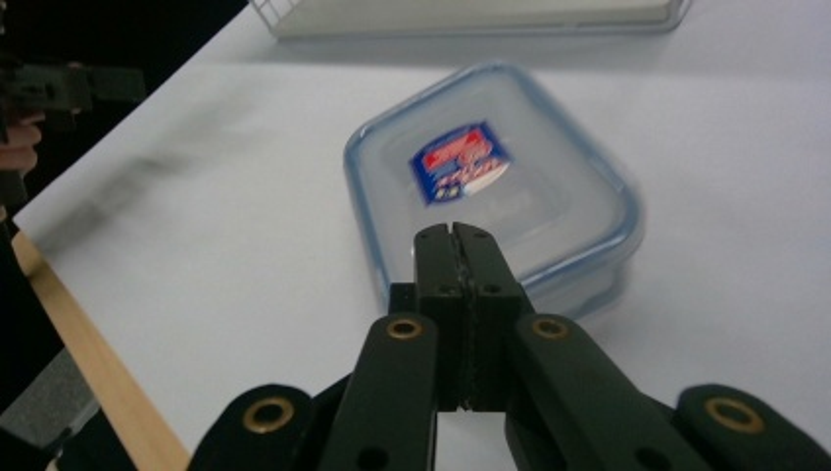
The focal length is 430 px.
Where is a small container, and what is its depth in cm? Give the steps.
Location: (477, 157)
Edges: (364, 239), (612, 165)
Size in pixels = sqrt((612 - 364)^2 + (239 - 165)^2) = 259 px
Real size: about 9.3 cm
Distance = focal length * real size / size in pixels = 430 * 9.3 / 259 = 15.4 cm
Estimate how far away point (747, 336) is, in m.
0.14
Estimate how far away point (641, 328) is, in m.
0.16
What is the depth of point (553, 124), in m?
0.16
